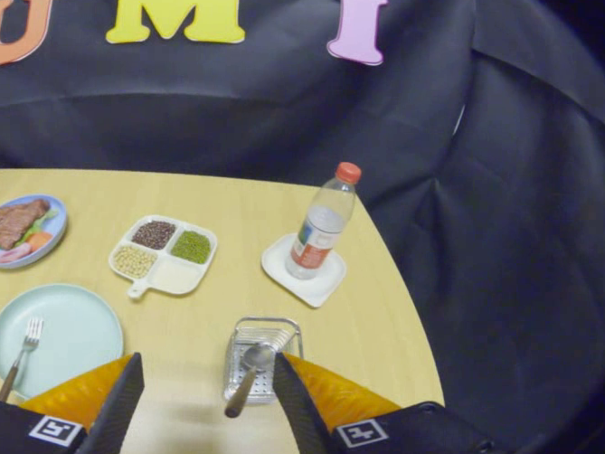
<question>How far away does the plate at pixel 72,331 sit from the point where this was shot in cm?</question>
<answer>27.4 cm.</answer>
<question>Distance of the fork at pixel 23,358 from the lens in cm?</question>
<answer>20.4 cm.</answer>
<question>If you measured from the camera, how much farther would the surface at 63,136 be than the surface at 49,211 in cm?</question>
<answer>13.6 cm.</answer>
<question>In this picture, how far from the camera is the surface at 12,328 in cm?</question>
<answer>22.3 cm.</answer>
<question>Estimate depth: the surface at 341,203. In cm, please.</question>
<answer>38.3 cm.</answer>
